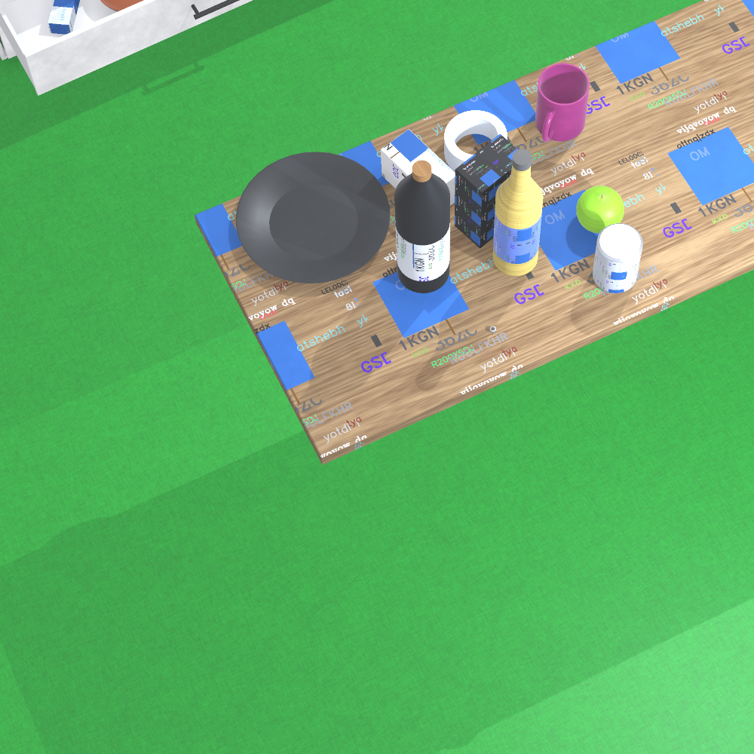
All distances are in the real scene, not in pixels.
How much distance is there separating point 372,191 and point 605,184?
402mm

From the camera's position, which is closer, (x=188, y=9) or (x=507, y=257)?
(x=507, y=257)

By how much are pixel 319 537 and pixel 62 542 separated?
1.652 ft

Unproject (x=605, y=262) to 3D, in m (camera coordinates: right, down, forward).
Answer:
(0.370, -0.187, 3.068)

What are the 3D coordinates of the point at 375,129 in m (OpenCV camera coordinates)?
(-0.004, -0.541, 4.129)

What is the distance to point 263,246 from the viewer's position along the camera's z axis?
3196 mm

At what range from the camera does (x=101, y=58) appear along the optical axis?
13.146ft

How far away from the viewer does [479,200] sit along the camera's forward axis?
306.3 cm

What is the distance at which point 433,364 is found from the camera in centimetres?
309.6

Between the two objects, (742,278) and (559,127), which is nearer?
(559,127)

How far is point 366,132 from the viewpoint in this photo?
13.538ft

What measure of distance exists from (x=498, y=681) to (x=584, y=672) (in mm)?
163

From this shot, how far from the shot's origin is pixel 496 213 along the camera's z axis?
119.66 inches

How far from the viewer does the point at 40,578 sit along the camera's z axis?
12.058ft

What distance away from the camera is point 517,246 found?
308.2 centimetres

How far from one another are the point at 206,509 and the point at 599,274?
1.030 m
